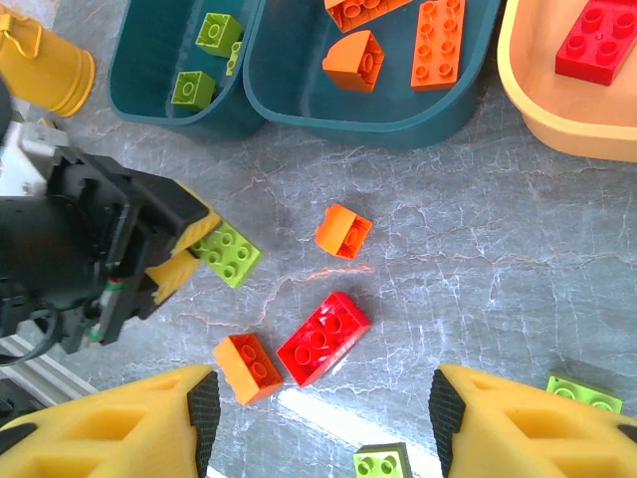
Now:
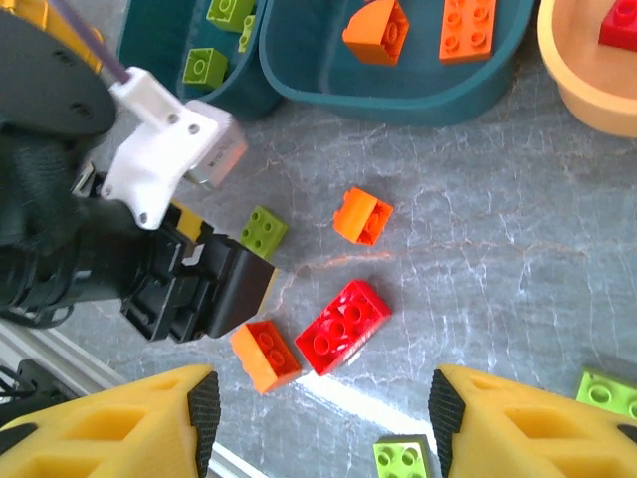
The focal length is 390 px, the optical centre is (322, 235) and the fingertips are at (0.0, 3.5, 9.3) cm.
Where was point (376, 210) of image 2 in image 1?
[355, 225]
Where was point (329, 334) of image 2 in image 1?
[311, 345]
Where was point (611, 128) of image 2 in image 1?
[569, 149]
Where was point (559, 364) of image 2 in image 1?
[529, 370]
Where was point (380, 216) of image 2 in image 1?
[359, 230]
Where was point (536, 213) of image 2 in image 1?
[505, 227]
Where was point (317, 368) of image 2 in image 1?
[298, 380]
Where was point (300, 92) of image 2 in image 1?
[281, 115]
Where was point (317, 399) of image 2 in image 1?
[298, 411]
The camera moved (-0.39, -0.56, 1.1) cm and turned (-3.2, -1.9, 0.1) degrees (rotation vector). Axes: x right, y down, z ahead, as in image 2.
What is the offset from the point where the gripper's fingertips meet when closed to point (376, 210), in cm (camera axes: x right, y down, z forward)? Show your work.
Match in image 1: (355, 225)
Lens distortion: small
Corrected for the turn = (355, 225) rotated by (3.2, 1.9, -0.1) degrees = (368, 203)
Parallax in x = 368 - 376 = -8 px, too small to triangulate
Estimated depth ≈ 26.0 cm
Right of the camera = (x - centre x) * depth / focal length = (376 - 322) * 26.0 / 390 = 3.6 cm
Down from the camera = (y - centre y) * depth / focal length = (210 - 235) * 26.0 / 390 = -1.7 cm
Offset = (right, down, depth) - fingertips = (3.6, -1.7, 26.0) - (0.0, 3.5, 9.3) = (3.6, -5.2, 16.7) cm
Between the fingers? no
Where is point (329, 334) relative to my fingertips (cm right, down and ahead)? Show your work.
Match in image 1: (311, 345)
Lens distortion: small
Corrected for the turn = (311, 345) rotated by (3.2, 1.9, -0.1) degrees = (324, 322)
Parallax in y = 322 - 334 = -12 px
Pixels from centre = 322 - 235 = 87 px
Depth = (focal length * move down - pixels from centre * move ahead) / parallax = (390 * (-0.56) - 87 * 1.1) / (-12) = (-218.4 - 95.7) / (-12) = -314.1 / (-12) = 26.2 cm
Right of the camera = (x - centre x) * depth / focal length = (329 - 322) * 26.2 / 390 = 0.5 cm
Down from the camera = (y - centre y) * depth / focal length = (334 - 235) * 26.2 / 390 = 6.7 cm
Offset = (right, down, depth) - fingertips = (0.5, 6.7, 26.2) - (0.0, 3.5, 9.3) = (0.5, 3.2, 16.9) cm
Between the fingers? no
